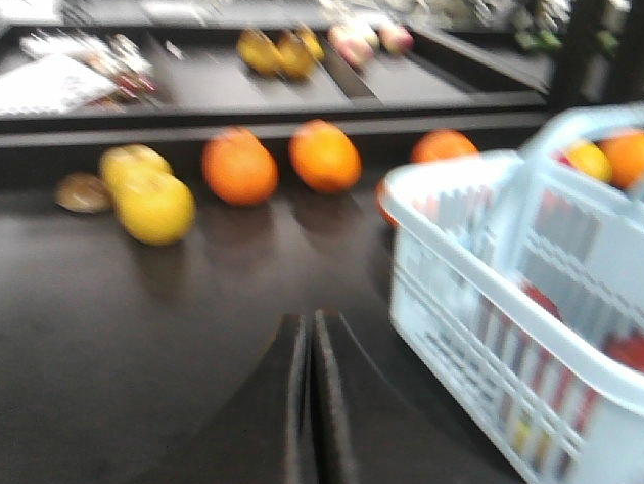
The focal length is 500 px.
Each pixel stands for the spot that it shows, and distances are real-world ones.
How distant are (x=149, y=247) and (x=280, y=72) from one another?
31.84 inches

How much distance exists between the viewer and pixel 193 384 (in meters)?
0.426

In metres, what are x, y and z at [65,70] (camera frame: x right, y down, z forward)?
(-0.514, -0.345, 0.995)

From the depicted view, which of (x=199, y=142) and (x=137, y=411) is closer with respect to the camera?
(x=137, y=411)

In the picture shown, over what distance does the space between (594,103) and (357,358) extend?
1075 millimetres

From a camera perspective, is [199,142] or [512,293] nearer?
[512,293]

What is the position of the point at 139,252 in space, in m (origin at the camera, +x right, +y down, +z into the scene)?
(-0.214, 0.012, 0.589)

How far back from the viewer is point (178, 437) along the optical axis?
15.05 inches

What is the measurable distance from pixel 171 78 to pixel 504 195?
0.900 metres

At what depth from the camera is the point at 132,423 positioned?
38.9cm

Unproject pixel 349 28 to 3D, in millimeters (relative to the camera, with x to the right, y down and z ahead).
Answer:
(76, -592, 1378)

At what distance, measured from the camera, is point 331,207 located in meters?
0.703

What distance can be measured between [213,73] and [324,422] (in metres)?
1.298

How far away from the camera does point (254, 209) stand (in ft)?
2.270

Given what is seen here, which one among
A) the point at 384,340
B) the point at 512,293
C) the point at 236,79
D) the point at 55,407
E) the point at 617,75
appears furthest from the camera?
the point at 236,79

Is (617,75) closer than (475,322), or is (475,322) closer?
(475,322)

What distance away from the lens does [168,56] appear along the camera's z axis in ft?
4.481

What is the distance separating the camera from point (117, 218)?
0.656m

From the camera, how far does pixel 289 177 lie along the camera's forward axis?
0.782 meters

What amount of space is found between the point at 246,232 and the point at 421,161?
0.930 feet

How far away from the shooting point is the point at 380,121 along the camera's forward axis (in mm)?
892

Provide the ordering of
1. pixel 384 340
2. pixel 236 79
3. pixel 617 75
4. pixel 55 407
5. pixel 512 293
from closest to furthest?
1. pixel 512 293
2. pixel 55 407
3. pixel 384 340
4. pixel 617 75
5. pixel 236 79

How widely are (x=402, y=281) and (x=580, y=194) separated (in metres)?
0.182
